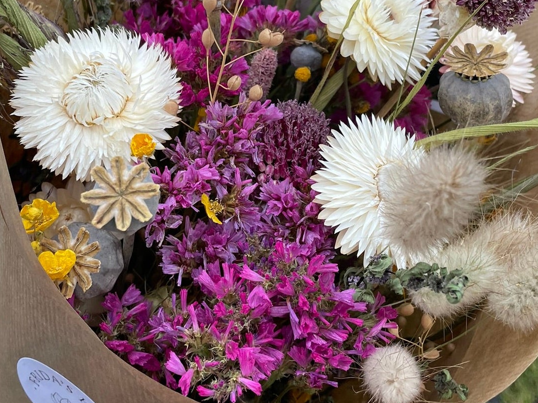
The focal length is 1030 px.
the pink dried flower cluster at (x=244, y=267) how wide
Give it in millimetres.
93 millimetres

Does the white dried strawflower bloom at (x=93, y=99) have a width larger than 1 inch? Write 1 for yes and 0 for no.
1

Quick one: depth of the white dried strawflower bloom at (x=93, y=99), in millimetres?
331 millimetres

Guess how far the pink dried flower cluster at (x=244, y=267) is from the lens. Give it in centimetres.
33.0 centimetres

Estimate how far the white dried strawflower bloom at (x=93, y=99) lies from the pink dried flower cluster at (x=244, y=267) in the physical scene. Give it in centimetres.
7.3 centimetres

